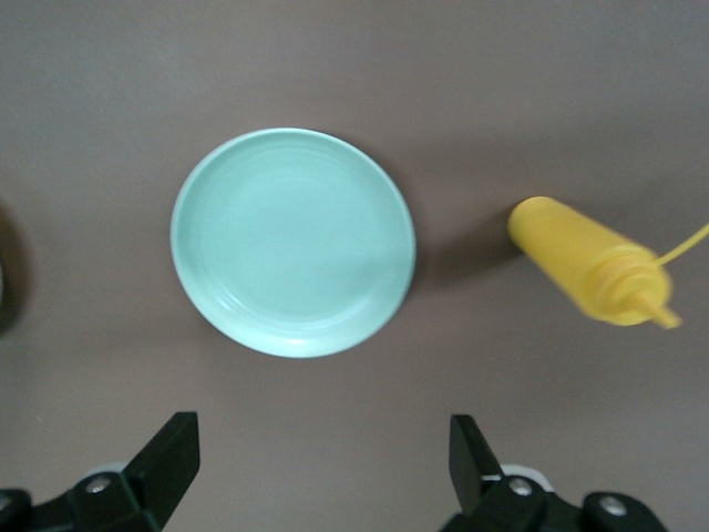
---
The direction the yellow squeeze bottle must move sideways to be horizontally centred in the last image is left.
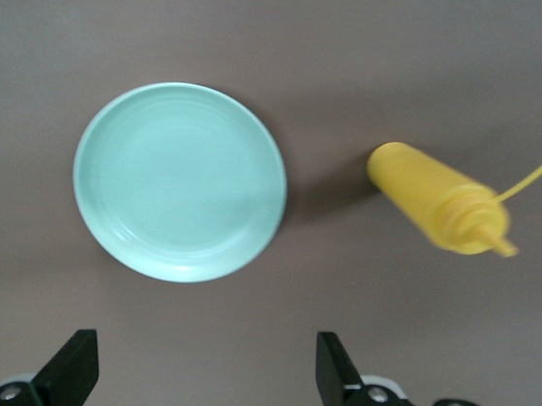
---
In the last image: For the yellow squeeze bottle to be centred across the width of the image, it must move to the left.
